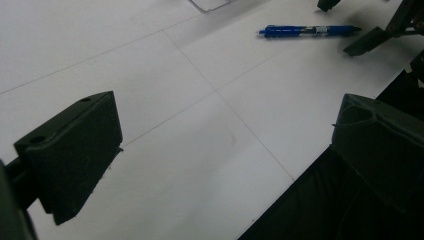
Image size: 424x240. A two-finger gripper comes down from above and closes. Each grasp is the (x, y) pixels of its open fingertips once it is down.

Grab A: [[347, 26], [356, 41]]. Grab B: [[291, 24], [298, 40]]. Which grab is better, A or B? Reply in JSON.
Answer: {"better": "B", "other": "off_balance"}

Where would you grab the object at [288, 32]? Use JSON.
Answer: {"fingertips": [[309, 25], [315, 40]]}

